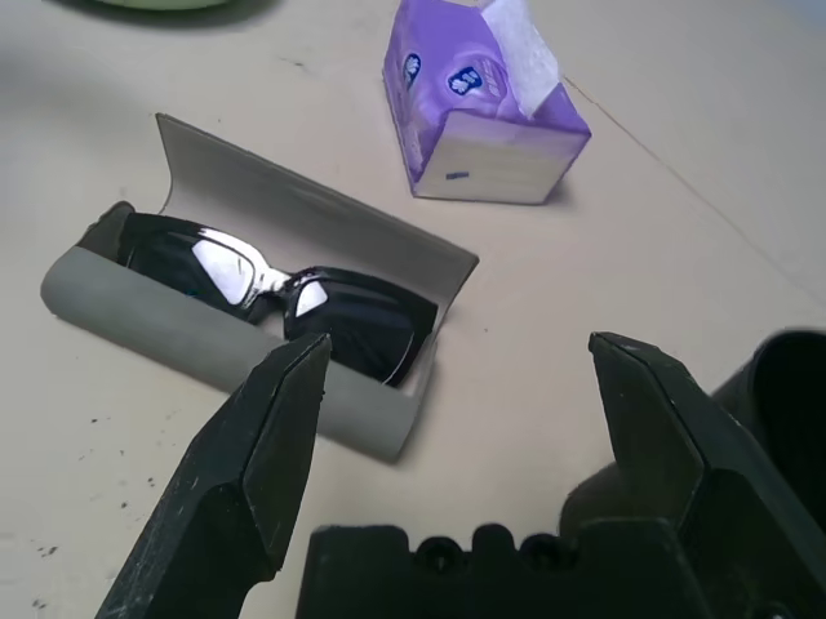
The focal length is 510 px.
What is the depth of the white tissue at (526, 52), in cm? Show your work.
Real size ≈ 2.4 cm
Edge pixels: (504, 61), (545, 45)
Apparent size = √((545 - 504)² + (61 - 45)²) = 44 px
Depth = focal length × real size / apparent size = 510 × 2.4 / 44 = 27.8 cm
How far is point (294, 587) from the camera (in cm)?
17.5
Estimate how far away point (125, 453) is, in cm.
18.4
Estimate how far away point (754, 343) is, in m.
0.316
